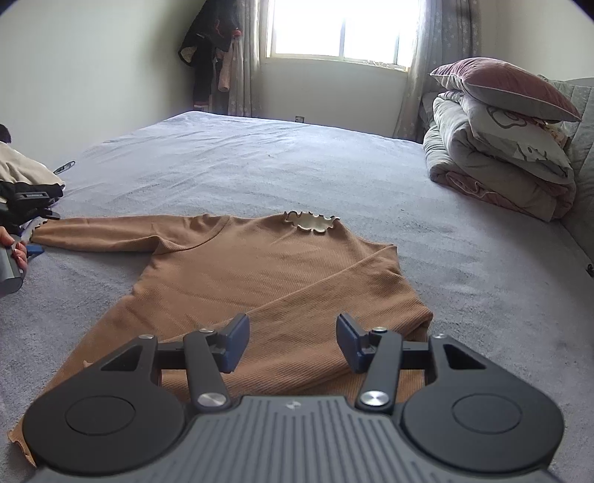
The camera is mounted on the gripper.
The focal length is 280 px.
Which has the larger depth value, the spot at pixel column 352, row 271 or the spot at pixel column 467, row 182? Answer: The spot at pixel column 467, row 182.
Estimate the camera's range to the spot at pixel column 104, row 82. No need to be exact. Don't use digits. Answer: One hundred thirty-three centimetres.
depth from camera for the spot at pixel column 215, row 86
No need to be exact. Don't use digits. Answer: Two hundred eleven centimetres.
